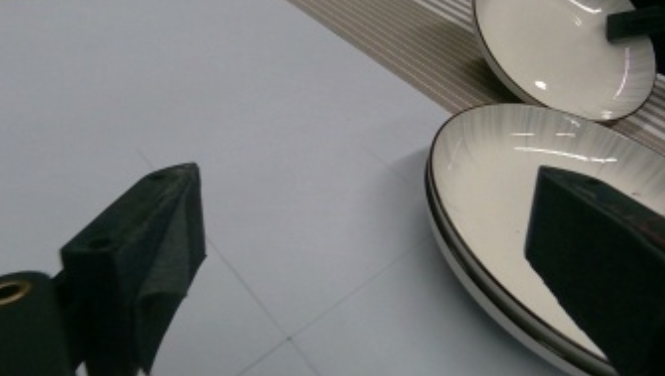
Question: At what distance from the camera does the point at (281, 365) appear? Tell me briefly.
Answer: It's 17.0 cm away.

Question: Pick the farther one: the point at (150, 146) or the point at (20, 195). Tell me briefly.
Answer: It would be the point at (150, 146).

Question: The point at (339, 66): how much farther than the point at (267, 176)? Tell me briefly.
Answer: About 10.4 cm.

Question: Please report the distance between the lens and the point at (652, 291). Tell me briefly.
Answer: About 6.9 cm.

